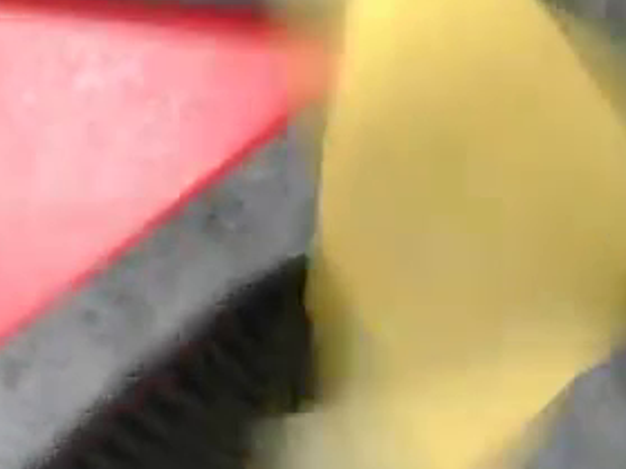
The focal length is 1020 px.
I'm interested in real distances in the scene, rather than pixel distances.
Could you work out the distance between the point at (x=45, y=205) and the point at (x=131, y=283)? 2.2 cm
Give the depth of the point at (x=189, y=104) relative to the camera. 10.9 cm
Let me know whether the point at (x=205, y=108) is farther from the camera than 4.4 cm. yes
